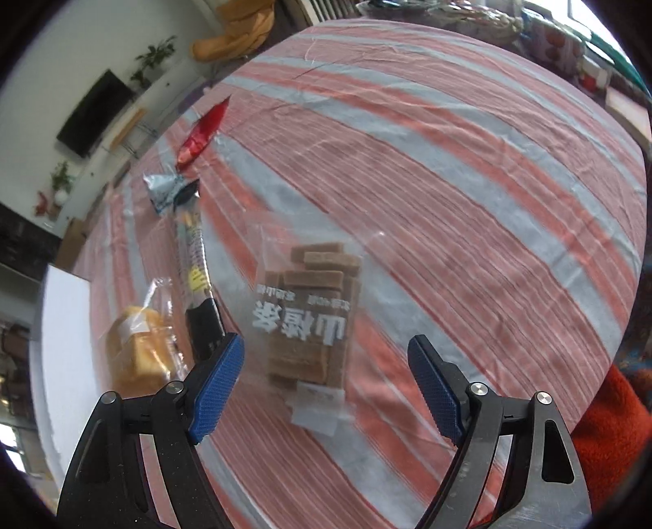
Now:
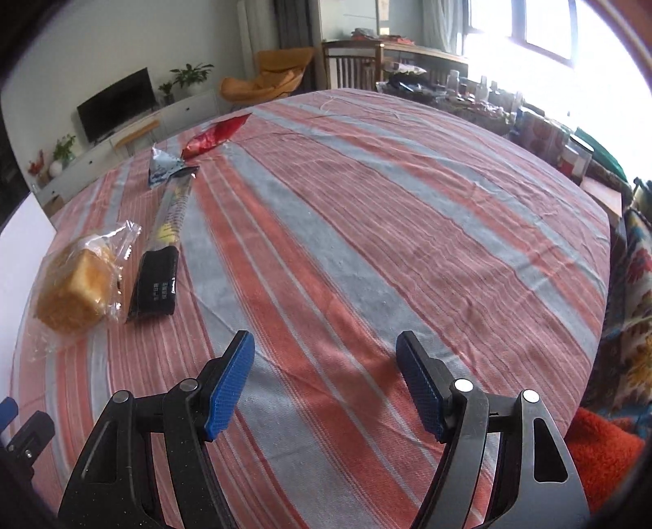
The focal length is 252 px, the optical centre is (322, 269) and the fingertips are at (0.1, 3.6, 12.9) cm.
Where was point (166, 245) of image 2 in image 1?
[203, 298]
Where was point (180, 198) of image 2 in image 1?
[194, 233]
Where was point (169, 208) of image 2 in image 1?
[188, 249]
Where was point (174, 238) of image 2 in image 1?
[207, 286]
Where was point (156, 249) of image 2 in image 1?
[196, 305]
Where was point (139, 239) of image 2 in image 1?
[173, 284]
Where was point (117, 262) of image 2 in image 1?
[165, 322]
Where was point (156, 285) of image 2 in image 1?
[211, 345]
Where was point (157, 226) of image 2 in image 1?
[185, 274]
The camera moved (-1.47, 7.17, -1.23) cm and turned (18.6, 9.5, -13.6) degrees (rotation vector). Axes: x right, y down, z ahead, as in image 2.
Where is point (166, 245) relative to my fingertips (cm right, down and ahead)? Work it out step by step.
Match in image 1: (203, 298)
Lens distortion: significant, but it mostly cancels in the depth
Corrected for the turn = (203, 298) rotated by (-18.6, -9.5, 13.6) degrees = (119, 353)
Shift in y = 353 - 245 = 108 px
Pixels from centre = 353 - 269 = 84 px
Depth = (focal length * move down - pixels from centre * move ahead) / shift = (252 * 7.17 - 84 * (-1.23)) / 108 = (1806.84 - (-103.32)) / 108 = 1910.16 / 108 = 17.7 cm
Right of the camera ≈ -12.8 cm
Down from the camera ≈ -2.0 cm
From the fingertips = (right, down, depth) - fingertips = (-12.8, -2.0, 17.7) - (0.1, 3.6, 12.9) = (-12.9, -5.6, 4.8) cm
Would closing now pinch that exact spot? no
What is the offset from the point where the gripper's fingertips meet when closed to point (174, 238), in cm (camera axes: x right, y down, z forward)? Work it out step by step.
Match in image 1: (207, 286)
Lens distortion: significant, but it mostly cancels in the depth
Corrected for the turn = (207, 286) rotated by (-18.6, -9.5, 13.6) degrees = (131, 340)
Shift in y = 340 - 238 = 102 px
Pixels from centre = 340 - 269 = 71 px
Depth = (focal length * move down - pixels from centre * move ahead) / shift = (252 * 7.17 - 71 * (-1.23)) / 102 = (1806.84 - (-87.33)) / 102 = 1894.17 / 102 = 18.6 cm
Right of the camera ≈ -12.6 cm
Down from the camera ≈ -2.6 cm
From the fingertips = (right, down, depth) - fingertips = (-12.6, -2.6, 18.6) - (0.1, 3.6, 12.9) = (-12.7, -6.2, 5.7) cm
Would closing now pinch that exact spot? no
